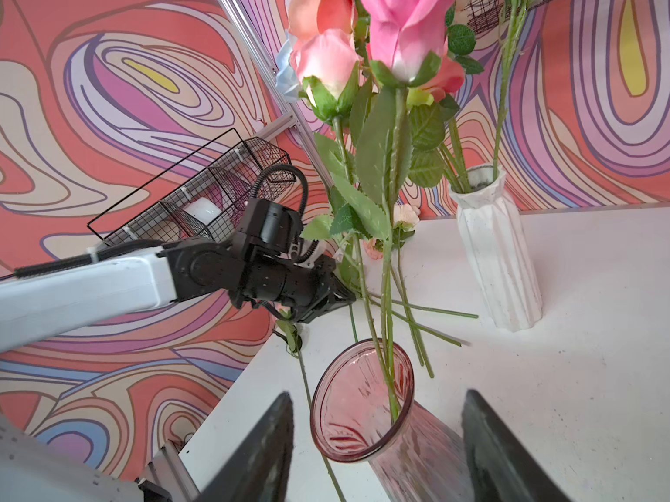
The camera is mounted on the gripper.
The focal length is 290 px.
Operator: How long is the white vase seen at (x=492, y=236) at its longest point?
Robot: Somewhere around 241 mm.
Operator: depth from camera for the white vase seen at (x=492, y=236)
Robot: 363 mm, roughly.
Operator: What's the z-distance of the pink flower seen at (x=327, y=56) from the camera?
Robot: 221 mm.
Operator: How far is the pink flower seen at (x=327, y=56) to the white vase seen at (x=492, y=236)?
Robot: Estimated: 263 mm.
